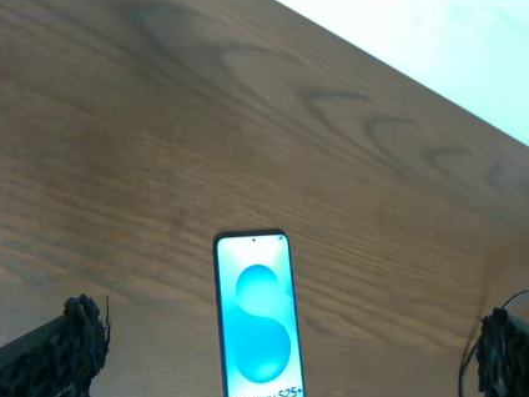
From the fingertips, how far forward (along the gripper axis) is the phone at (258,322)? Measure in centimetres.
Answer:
about 20 centimeters
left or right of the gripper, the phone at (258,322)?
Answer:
left
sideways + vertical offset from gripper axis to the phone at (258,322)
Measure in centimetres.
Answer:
left by 3 centimeters; down by 19 centimeters
